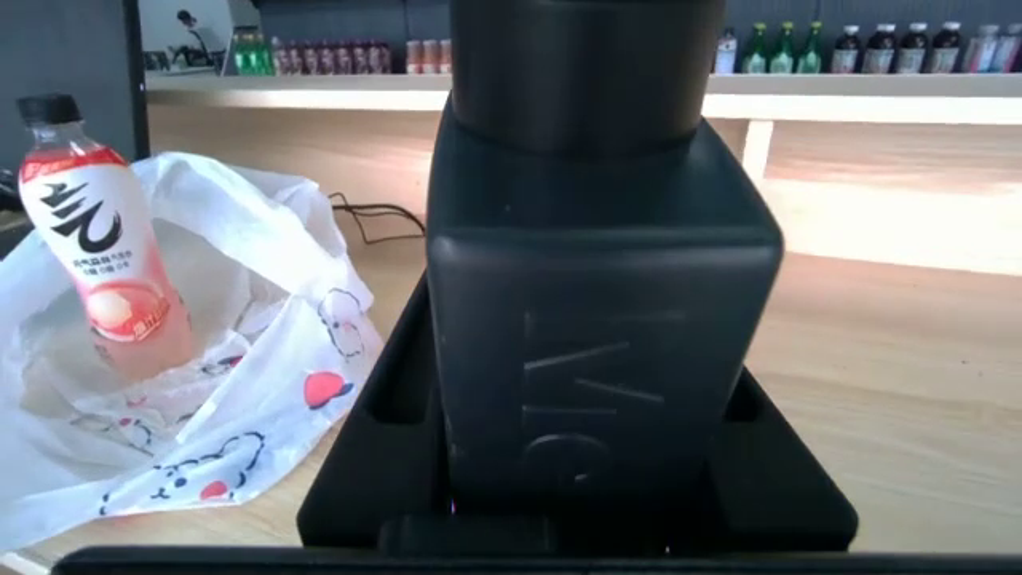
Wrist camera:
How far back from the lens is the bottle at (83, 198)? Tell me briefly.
Estimated at 13.5 inches.

